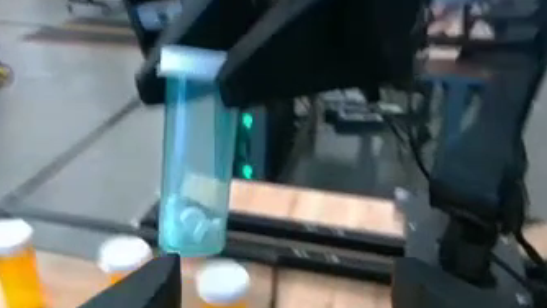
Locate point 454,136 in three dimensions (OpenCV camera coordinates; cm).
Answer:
(17.4, -1.6, 52.3)

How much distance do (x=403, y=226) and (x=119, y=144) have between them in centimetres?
245.0

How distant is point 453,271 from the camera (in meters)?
0.56

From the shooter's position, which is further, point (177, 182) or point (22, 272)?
point (22, 272)

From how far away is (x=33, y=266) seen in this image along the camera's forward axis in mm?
308

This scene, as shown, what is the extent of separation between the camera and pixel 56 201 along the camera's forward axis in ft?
7.66

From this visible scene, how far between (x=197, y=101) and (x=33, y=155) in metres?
2.89

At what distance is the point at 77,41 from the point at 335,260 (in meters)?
4.60

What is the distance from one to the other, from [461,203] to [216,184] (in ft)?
1.35

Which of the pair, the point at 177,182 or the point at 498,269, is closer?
the point at 177,182

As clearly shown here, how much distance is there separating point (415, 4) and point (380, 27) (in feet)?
0.09

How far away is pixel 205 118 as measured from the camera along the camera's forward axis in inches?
6.24

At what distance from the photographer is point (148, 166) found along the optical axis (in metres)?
2.67

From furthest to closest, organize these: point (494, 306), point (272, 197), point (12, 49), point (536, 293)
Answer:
point (12, 49) > point (272, 197) > point (536, 293) > point (494, 306)

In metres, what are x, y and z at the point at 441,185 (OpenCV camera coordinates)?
(0.164, 0.032, 0.526)

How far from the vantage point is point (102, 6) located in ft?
18.58

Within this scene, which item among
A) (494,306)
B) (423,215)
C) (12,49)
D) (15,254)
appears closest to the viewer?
(494,306)

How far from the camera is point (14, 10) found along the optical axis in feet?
17.69

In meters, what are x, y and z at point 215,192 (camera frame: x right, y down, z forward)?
(-0.018, 0.012, 0.162)

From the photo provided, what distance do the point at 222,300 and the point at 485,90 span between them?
356 millimetres

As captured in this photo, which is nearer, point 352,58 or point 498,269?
point 352,58

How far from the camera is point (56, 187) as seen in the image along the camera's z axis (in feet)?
8.02

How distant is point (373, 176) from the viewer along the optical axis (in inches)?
91.84
